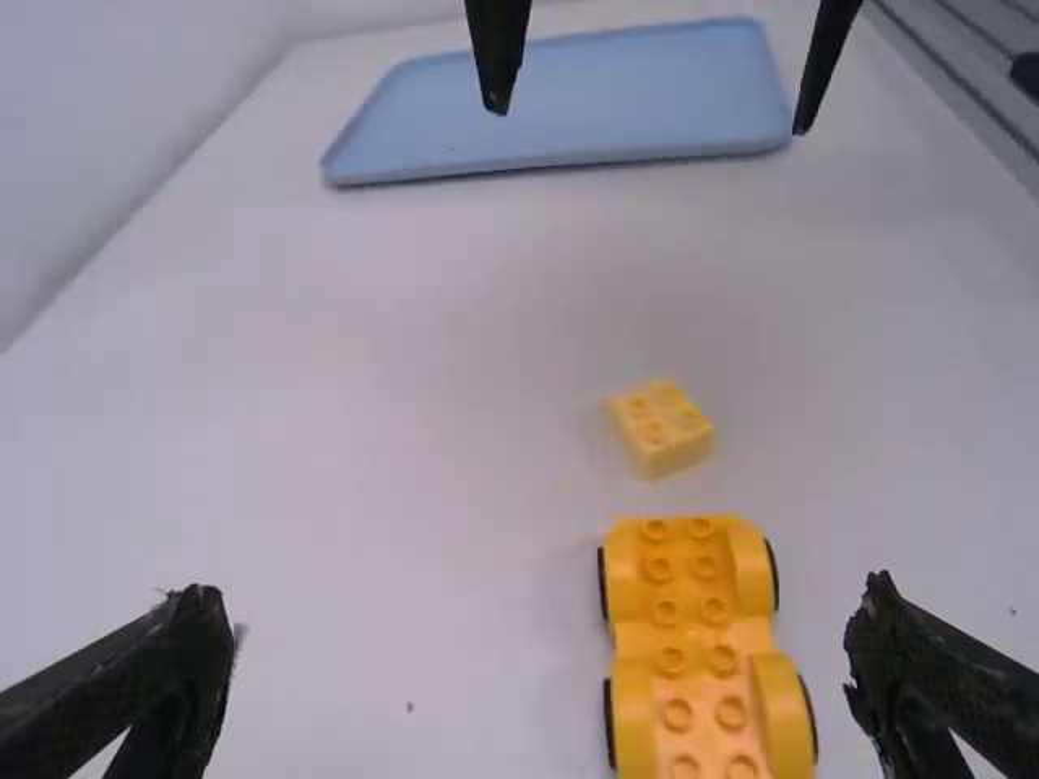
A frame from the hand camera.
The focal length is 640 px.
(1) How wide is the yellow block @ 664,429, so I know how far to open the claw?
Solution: 35 millimeters
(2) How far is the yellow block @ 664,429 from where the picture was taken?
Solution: 268 millimeters
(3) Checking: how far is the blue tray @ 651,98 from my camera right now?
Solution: 538 millimeters
